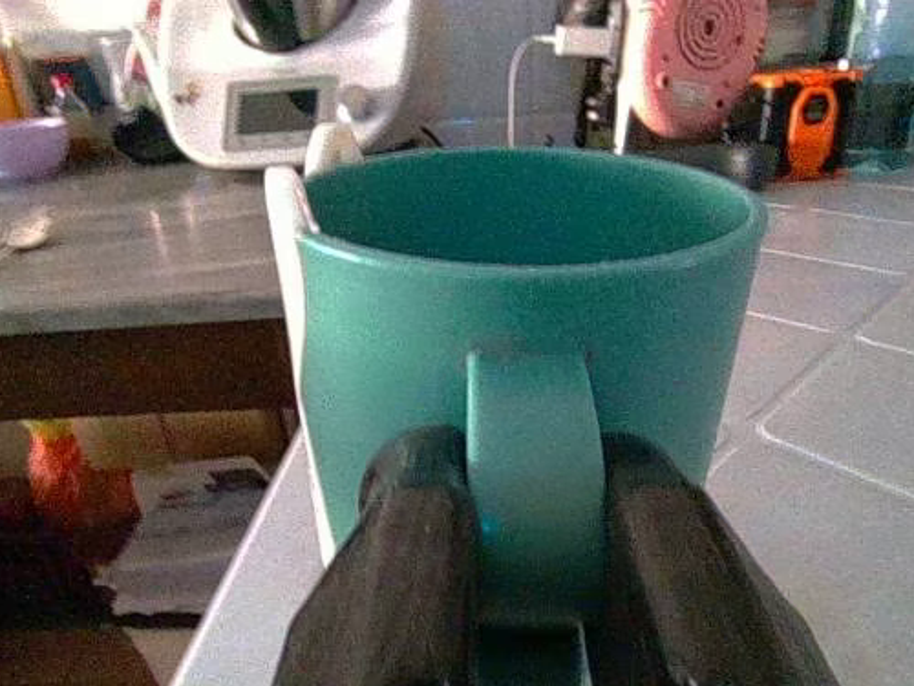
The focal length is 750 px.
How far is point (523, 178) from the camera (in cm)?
16.1
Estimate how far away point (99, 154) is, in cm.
105.8
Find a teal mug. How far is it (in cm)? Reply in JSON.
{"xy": [536, 300], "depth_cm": 9.1}
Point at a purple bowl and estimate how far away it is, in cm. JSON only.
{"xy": [24, 147], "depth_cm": 92.0}
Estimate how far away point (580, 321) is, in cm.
9.3
